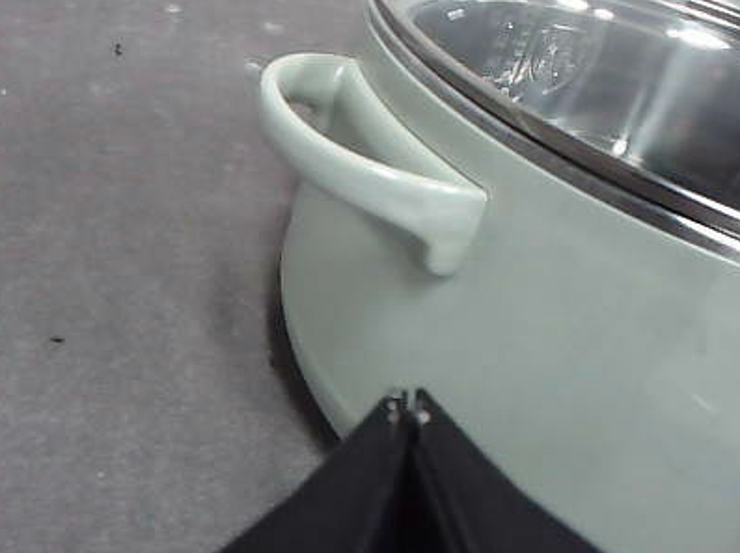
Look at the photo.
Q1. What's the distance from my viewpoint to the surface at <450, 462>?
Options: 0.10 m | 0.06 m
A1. 0.10 m

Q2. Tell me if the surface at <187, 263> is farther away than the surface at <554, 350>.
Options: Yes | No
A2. Yes

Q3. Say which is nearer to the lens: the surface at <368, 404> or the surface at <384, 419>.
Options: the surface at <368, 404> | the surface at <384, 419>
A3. the surface at <384, 419>

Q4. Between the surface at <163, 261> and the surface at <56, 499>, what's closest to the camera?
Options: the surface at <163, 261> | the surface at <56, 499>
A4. the surface at <56, 499>

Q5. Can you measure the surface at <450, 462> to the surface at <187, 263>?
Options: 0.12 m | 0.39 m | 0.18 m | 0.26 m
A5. 0.26 m

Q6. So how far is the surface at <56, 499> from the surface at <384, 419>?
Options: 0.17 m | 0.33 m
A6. 0.17 m

